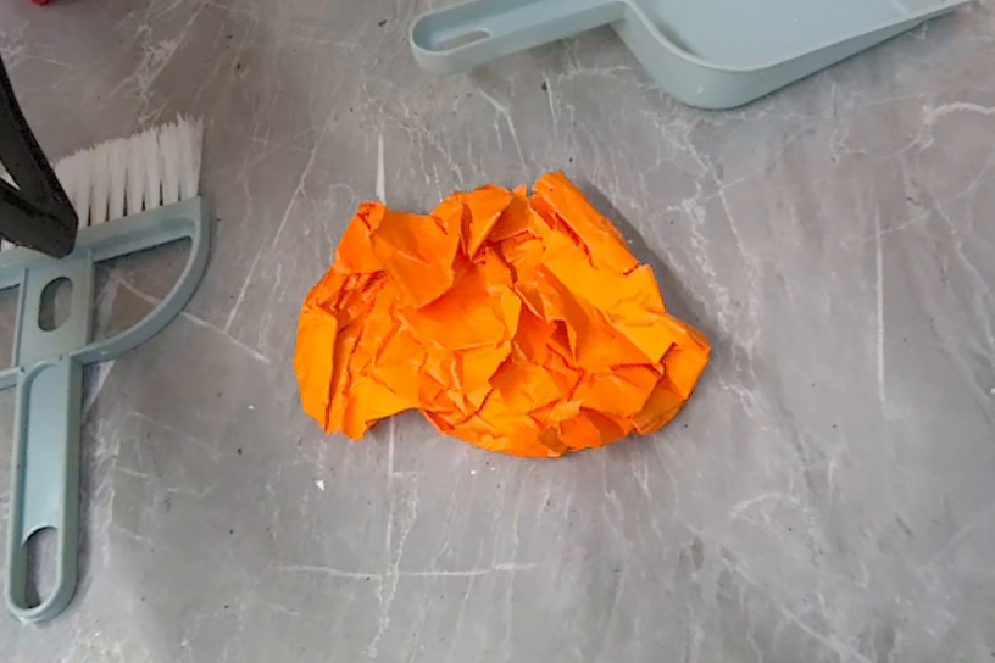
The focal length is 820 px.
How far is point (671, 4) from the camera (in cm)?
31.9
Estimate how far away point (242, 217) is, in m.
0.300
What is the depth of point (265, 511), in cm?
24.8
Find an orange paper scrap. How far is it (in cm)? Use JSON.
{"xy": [493, 317], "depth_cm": 24.8}
